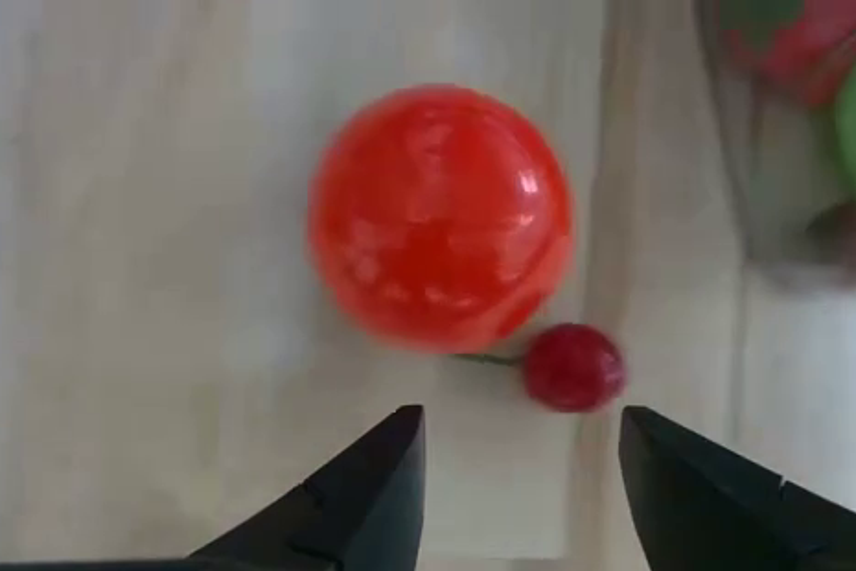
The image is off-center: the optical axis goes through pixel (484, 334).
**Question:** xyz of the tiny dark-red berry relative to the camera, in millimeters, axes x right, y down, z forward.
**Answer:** (21, 8, 137)

